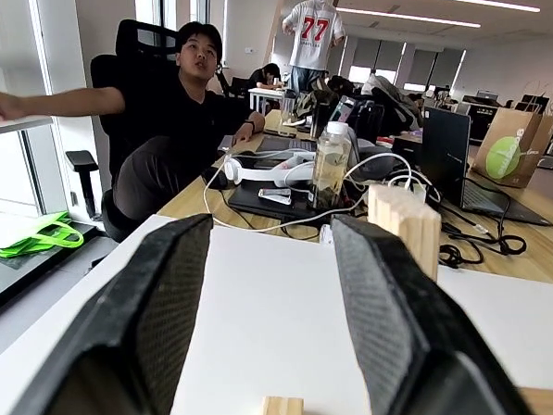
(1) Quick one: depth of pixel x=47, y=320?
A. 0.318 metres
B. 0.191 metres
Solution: A
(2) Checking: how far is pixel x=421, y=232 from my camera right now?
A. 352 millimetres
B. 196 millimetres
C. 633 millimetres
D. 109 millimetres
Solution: D
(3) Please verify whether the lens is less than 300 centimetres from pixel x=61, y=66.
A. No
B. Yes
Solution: B
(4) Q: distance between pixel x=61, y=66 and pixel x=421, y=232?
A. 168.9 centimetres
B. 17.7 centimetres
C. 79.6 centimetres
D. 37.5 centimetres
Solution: A
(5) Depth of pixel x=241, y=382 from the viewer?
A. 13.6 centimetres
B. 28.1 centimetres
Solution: B
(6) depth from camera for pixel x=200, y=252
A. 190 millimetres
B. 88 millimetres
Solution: B
